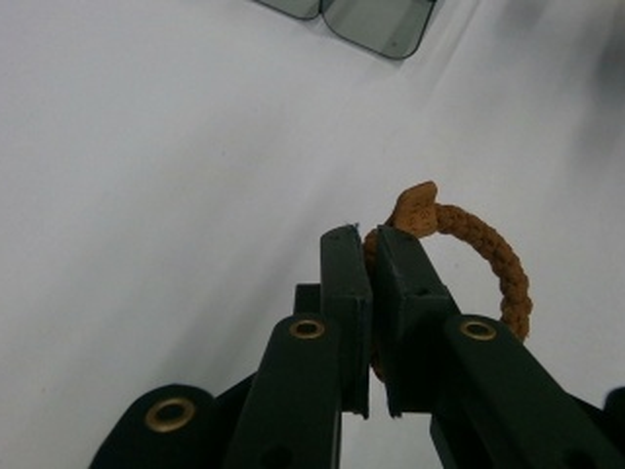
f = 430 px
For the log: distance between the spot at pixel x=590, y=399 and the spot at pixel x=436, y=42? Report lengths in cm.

21.4 cm

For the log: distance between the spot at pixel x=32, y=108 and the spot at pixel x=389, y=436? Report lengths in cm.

23.5 cm

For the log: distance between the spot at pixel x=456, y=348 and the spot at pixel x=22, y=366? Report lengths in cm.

18.0 cm

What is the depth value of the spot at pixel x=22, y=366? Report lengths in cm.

17.4 cm

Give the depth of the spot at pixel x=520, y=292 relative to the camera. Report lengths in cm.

9.8 cm

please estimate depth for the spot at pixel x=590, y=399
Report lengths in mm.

181 mm

